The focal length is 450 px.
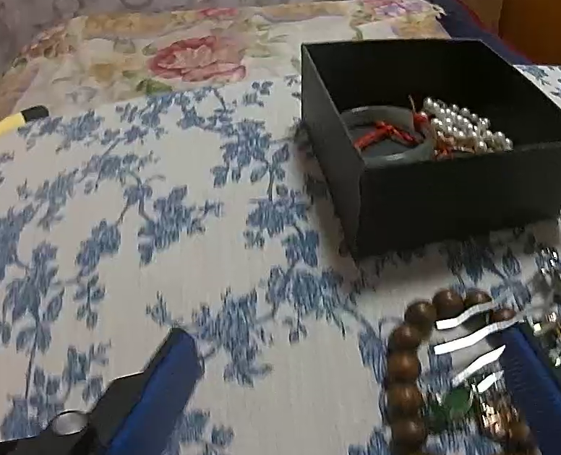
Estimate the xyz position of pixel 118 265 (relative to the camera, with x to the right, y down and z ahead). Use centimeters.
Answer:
(-8.3, 2.0, 21.8)

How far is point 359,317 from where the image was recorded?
0.623 feet

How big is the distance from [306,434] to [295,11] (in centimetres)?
134.7

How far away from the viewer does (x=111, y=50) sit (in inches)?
43.20

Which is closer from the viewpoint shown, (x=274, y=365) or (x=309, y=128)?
(x=274, y=365)

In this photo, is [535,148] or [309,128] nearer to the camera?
[535,148]

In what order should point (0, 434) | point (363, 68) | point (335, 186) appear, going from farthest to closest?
point (363, 68)
point (335, 186)
point (0, 434)

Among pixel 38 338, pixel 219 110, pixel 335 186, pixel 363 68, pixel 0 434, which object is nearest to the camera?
pixel 0 434

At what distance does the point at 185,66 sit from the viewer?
102.2 cm

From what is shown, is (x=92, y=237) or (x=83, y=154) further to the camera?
(x=83, y=154)

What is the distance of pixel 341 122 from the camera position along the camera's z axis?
0.195 metres

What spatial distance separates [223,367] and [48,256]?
0.122 m

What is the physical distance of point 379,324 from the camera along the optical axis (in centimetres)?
18.7

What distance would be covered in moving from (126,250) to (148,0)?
1.984 m

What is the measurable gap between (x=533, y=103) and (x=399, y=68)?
0.301 feet

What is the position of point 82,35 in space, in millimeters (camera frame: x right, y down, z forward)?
(-603, -548, 1128)

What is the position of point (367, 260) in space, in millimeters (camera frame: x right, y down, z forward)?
(42, 16, 212)

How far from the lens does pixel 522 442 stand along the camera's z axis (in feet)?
0.447

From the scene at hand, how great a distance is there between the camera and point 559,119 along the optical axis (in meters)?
0.203

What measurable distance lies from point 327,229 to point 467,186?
7.5 centimetres

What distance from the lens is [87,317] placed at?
196 millimetres

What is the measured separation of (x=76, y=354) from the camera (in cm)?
18.1

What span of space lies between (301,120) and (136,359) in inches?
7.56
